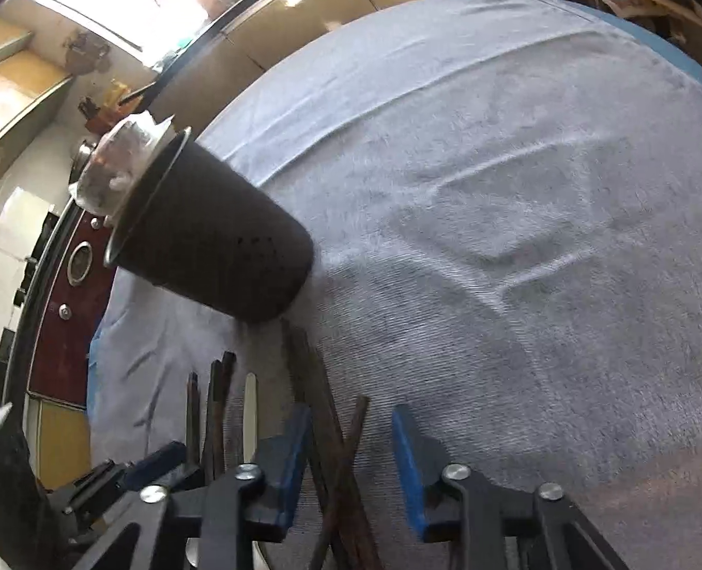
Question: How far away from the viewer does the cup at 218,243 sit, in millimeters? Roughly is fine.
Answer: 141 mm

Question: what is distance between the cup at 218,243 and pixel 241,210
[millimeters] Roughly is fine.
Answer: 20 mm

Question: what depth is pixel 459,316 at
[millimeters] Roughly is fine.
Answer: 128 mm

Question: For the log: distance between pixel 459,316 and pixel 386,250, in millimeters? Roughly is fine.
Answer: 54 mm

